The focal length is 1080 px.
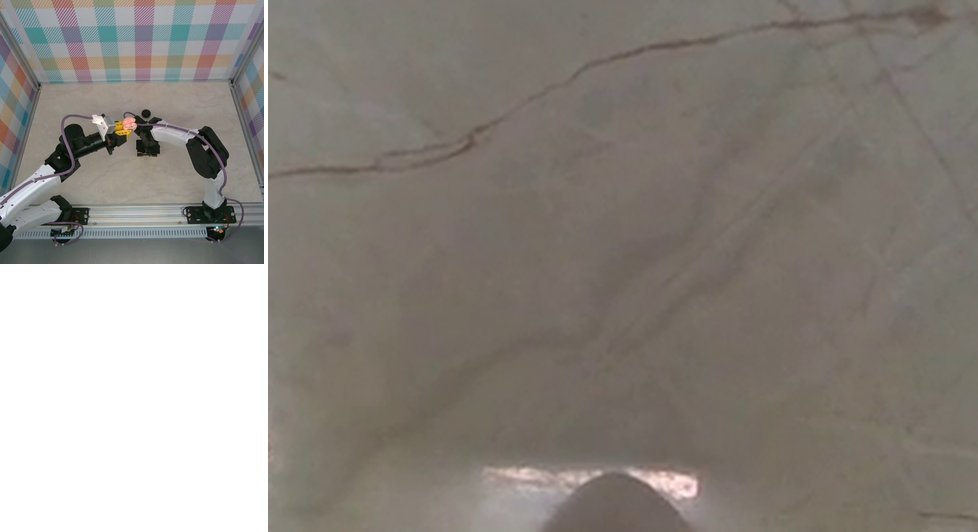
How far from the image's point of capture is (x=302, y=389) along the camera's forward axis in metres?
0.09

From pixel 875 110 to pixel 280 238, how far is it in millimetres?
50

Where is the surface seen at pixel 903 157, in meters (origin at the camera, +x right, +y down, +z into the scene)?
(0.022, -0.008, 0.088)

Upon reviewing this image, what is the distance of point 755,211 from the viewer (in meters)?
0.09

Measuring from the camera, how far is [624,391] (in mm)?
95

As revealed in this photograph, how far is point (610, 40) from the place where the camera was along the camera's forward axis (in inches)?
3.33

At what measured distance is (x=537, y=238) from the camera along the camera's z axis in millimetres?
90

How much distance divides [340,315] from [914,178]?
0.161 feet

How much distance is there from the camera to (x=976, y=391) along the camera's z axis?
0.313 feet

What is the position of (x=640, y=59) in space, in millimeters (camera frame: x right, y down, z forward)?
(1, -16, 85)

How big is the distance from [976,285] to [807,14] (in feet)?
0.09

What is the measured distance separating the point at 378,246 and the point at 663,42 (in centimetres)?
2.9

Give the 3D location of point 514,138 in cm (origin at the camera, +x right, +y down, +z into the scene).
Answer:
(-0.9, -1.0, 8.7)

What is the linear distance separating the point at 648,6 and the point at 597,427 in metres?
0.04

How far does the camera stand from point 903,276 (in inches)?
3.61

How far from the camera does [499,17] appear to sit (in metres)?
0.08

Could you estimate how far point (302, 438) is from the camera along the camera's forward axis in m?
0.10
